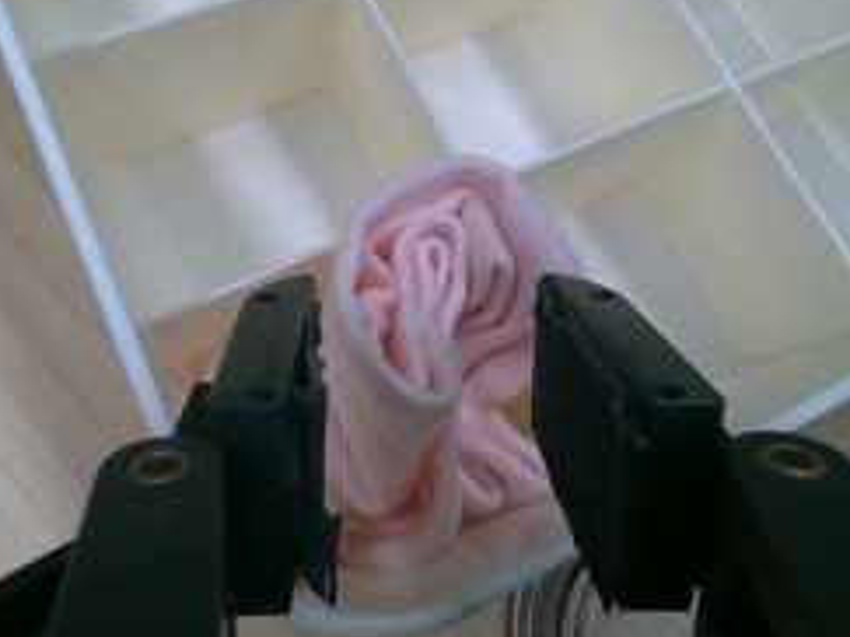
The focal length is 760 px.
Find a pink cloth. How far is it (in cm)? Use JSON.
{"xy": [449, 250], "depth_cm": 12.6}
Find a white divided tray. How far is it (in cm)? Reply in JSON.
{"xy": [334, 1], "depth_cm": 16.7}
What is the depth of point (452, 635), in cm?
16.6
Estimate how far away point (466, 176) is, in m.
0.126
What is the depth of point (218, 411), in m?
0.071
